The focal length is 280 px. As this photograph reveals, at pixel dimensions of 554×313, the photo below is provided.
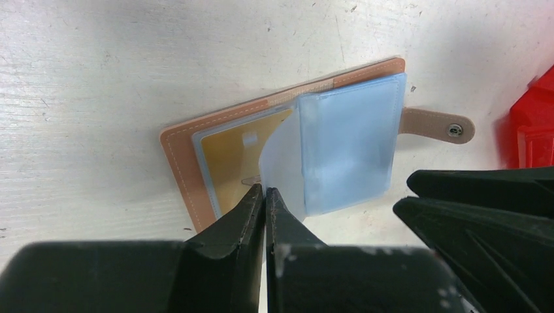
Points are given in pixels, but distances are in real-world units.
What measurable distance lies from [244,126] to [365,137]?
89mm

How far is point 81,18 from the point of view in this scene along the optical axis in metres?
0.10

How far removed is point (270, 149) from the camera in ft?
0.57

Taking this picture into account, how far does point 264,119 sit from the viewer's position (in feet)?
0.53

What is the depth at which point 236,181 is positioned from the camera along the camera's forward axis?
0.571 ft

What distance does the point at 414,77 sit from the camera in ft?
0.67

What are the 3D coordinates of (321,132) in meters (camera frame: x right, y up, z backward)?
(0.029, 0.018, -0.180)

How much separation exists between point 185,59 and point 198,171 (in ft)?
0.20

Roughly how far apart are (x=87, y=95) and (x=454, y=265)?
198mm

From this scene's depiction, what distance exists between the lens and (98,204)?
142 mm

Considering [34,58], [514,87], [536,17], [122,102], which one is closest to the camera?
[34,58]

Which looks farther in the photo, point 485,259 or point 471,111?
point 471,111

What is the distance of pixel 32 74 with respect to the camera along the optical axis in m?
0.11

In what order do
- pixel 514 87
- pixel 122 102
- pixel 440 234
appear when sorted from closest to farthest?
1. pixel 122 102
2. pixel 440 234
3. pixel 514 87

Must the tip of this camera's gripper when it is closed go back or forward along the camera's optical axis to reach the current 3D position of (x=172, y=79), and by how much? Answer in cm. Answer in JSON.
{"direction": "back", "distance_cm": 2.0}

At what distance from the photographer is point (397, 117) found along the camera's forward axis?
0.669 ft

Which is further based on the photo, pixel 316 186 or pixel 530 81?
pixel 530 81

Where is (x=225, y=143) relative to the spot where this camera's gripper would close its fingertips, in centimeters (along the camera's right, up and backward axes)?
(-2.3, 2.6, -0.9)

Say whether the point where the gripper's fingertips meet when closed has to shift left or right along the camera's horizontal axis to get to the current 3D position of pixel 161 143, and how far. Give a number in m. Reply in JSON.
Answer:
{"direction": "left", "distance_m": 0.052}

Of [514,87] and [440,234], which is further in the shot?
[514,87]

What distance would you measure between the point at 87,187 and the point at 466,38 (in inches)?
10.49

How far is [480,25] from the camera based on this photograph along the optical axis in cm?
20.9

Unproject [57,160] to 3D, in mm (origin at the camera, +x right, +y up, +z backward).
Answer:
(-96, 0, -124)

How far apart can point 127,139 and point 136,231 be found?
0.189 feet

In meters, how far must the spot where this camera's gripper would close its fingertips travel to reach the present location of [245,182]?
0.03

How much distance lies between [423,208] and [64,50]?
0.597ft

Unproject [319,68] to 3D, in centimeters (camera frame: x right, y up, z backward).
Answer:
(2.5, 5.3, -16.3)
